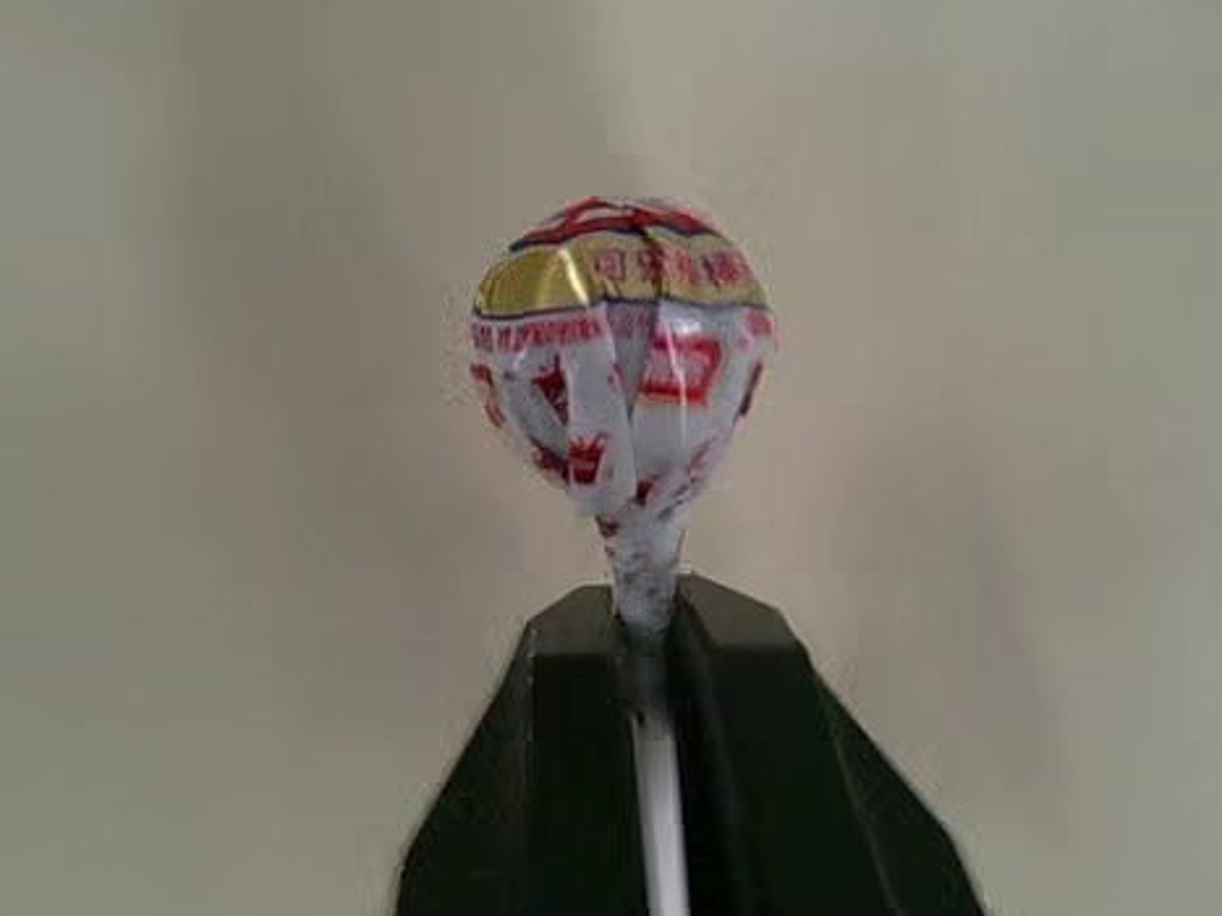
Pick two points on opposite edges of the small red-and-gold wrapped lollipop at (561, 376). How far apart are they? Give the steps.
Real size ≈ 2.3 cm
Endpoints: (468, 338), (729, 445)
Size in pixels = √((729 - 468)² + (445 - 338)²) = 282 px
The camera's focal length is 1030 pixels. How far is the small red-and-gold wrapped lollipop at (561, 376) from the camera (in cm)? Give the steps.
Distance from the camera = focal length × real size / size in pixels = 1030 × 2.3 / 282 = 8.4 cm
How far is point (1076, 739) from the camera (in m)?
0.112
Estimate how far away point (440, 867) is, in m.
0.065
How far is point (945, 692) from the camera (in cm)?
11.4
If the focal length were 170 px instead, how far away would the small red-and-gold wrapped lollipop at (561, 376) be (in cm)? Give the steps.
Distance from the camera = focal length × real size / size in pixels = 170 × 2.3 / 282 = 1.4 cm
